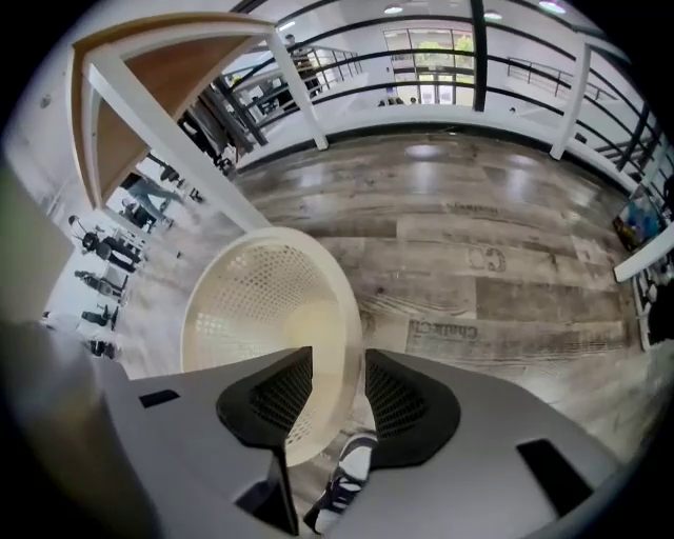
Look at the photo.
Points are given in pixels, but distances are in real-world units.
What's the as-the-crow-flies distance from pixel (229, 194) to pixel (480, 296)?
Around 63.0cm.
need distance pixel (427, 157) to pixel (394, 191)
Around 26.2cm.
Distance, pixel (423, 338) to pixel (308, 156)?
Around 104.1cm.
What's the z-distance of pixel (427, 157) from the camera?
Around 52.3cm.
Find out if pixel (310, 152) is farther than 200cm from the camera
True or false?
False.
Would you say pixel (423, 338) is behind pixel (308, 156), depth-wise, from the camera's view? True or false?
False.
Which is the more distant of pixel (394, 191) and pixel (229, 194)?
Pixel (394, 191).
